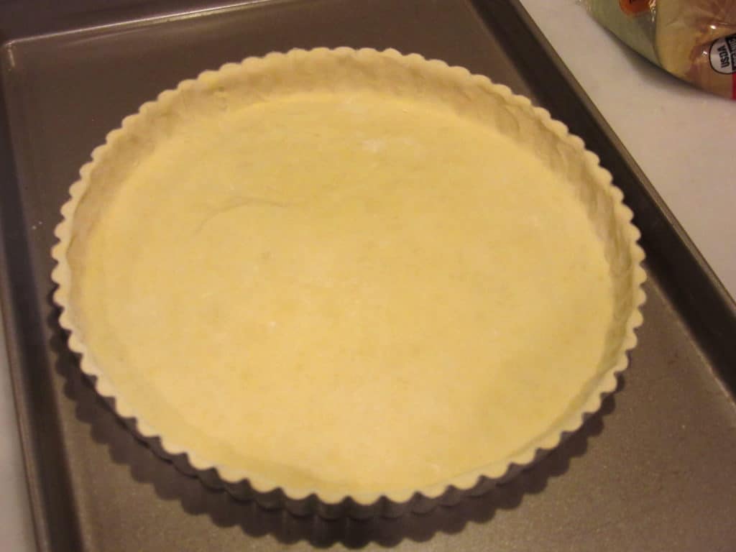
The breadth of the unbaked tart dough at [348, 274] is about 25 cm.
